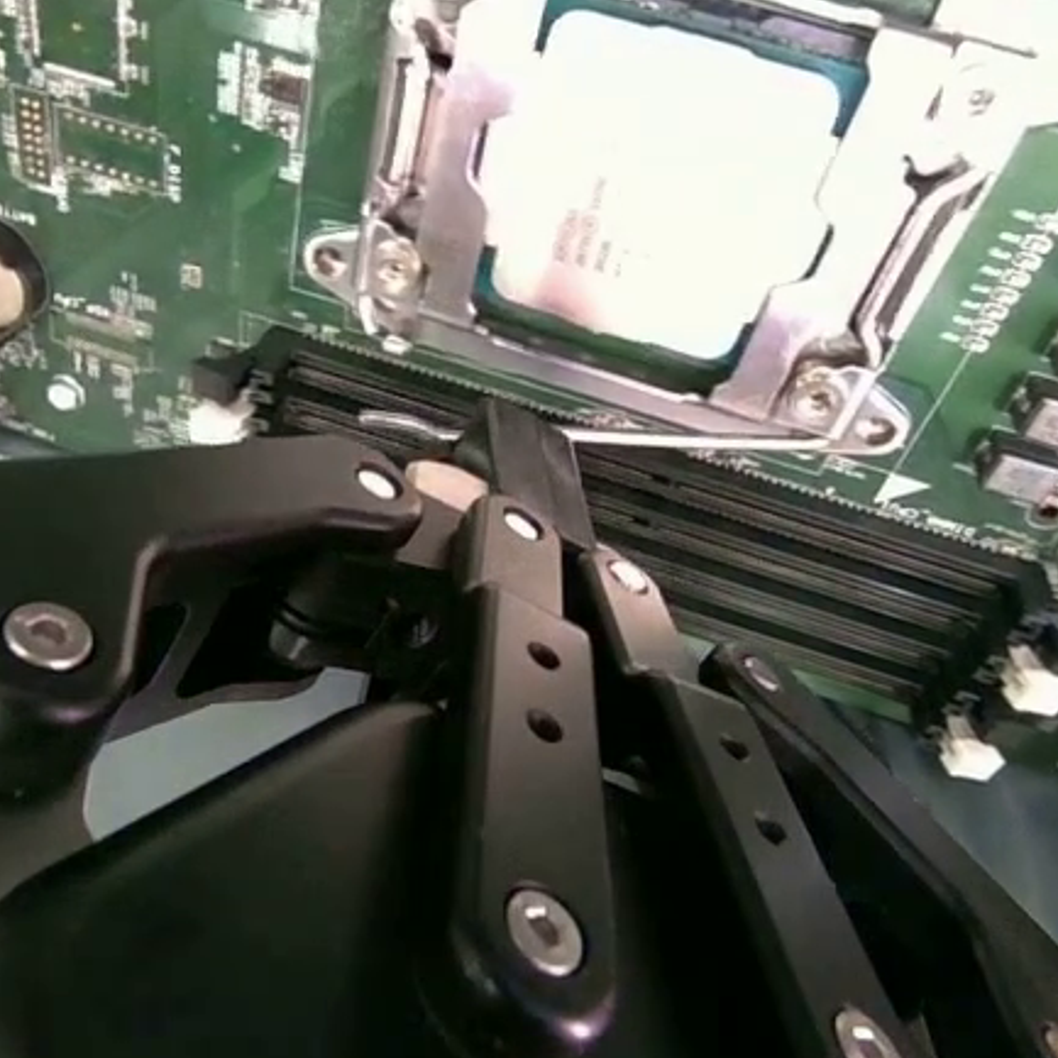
**If you stretched a string from the cpu located at x=663, y=172 straight to the motherboard socket located at x=399, y=164, how long would it be in cm? Format: JSON**
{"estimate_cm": 3.9}

**gripper aperture needed for the cpu located at x=663, y=172 in cm? Format: JSON**
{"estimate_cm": 4.8}

